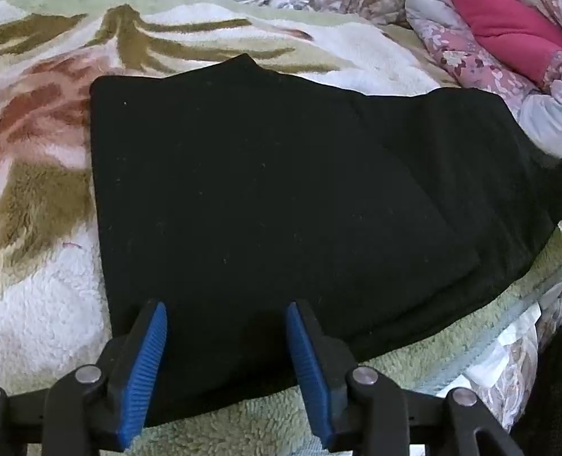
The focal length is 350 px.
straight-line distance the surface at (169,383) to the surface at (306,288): 68 millimetres.
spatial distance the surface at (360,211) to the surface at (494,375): 136 millimetres.
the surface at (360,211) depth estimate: 182 millimetres.
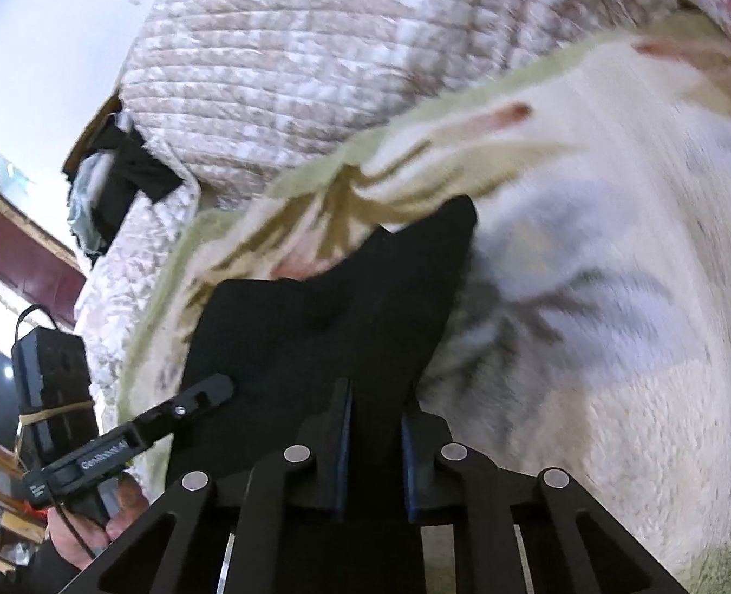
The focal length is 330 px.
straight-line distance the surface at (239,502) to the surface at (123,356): 543 millimetres.
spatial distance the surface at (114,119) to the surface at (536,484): 910 millimetres.
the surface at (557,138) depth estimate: 184 millimetres.
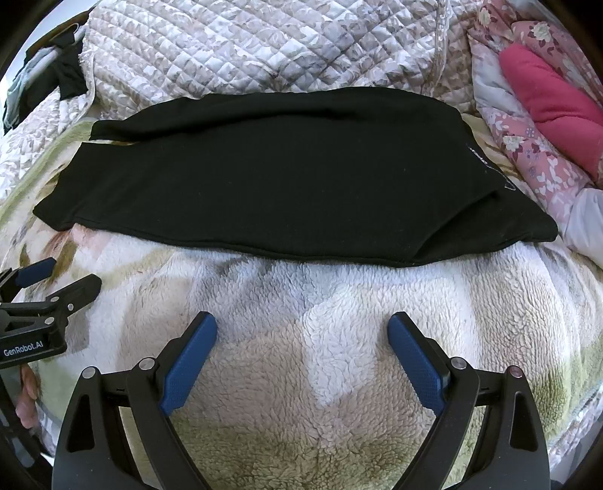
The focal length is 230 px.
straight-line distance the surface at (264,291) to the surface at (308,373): 49 millimetres.
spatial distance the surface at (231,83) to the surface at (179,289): 390 millimetres.
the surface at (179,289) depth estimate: 120 millimetres.
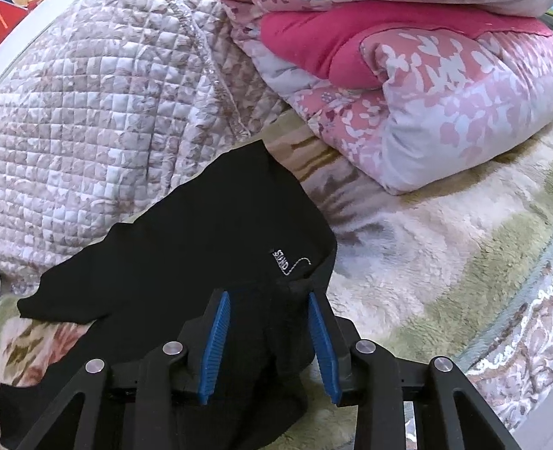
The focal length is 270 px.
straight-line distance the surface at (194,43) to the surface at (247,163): 271 millimetres.
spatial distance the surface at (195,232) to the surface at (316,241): 163 millimetres.
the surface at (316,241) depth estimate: 234 millimetres.
